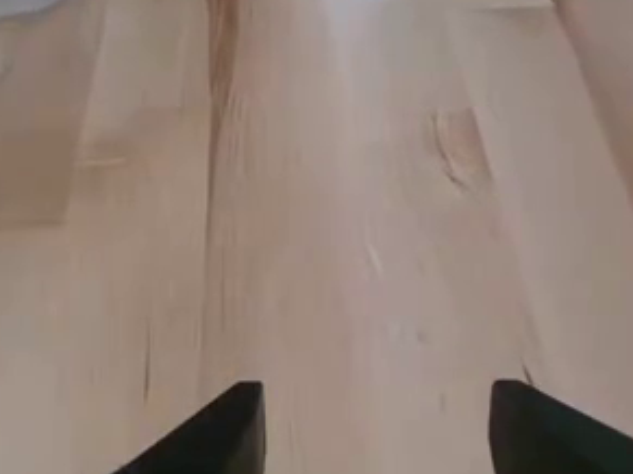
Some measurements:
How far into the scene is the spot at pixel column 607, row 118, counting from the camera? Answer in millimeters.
I'd say 249 mm.
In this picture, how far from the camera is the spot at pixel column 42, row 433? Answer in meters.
It's about 0.176 m away.
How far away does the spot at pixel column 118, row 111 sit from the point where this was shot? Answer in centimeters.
25.8 cm or so.
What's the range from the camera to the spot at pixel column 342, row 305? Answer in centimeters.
The depth is 20.0 cm.
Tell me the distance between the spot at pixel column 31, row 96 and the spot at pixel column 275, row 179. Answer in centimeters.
I get 10.3 cm.
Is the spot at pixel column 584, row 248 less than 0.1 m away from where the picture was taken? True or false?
False.
